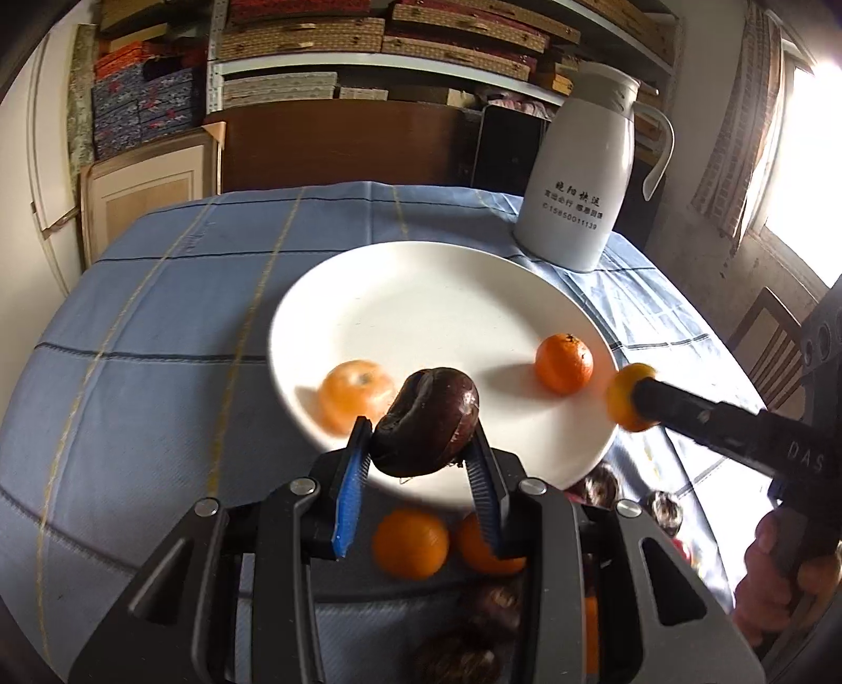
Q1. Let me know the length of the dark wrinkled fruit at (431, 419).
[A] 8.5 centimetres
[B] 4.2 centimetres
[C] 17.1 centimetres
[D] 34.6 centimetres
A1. B

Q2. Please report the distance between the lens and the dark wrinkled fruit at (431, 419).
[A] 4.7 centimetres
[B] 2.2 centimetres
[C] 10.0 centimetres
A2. C

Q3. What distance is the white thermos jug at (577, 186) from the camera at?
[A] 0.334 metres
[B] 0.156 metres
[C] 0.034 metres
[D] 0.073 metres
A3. A

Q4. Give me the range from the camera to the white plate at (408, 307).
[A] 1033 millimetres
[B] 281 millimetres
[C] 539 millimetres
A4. B

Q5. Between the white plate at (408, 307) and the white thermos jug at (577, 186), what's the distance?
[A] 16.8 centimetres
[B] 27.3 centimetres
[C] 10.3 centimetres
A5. B

